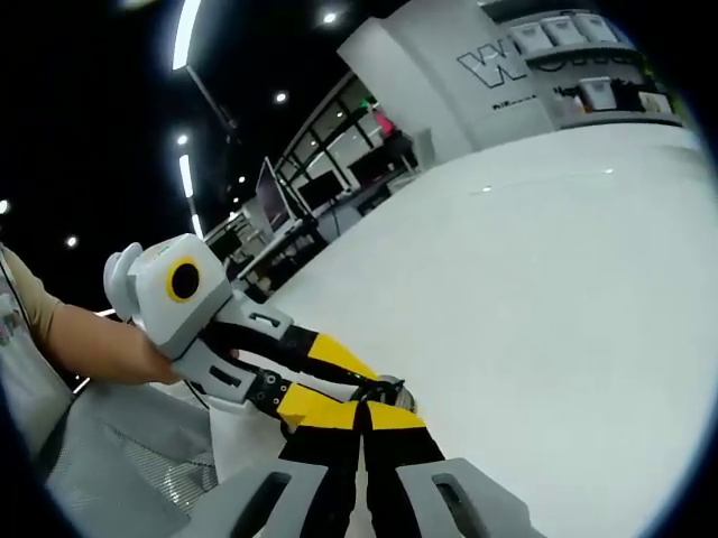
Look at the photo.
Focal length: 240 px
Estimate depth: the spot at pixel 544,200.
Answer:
About 234 mm
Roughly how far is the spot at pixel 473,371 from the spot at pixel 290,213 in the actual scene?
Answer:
About 677 mm
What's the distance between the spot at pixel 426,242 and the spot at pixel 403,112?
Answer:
About 2284 mm
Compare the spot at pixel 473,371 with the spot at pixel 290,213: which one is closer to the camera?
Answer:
The spot at pixel 473,371
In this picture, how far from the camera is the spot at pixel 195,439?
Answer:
About 209 mm
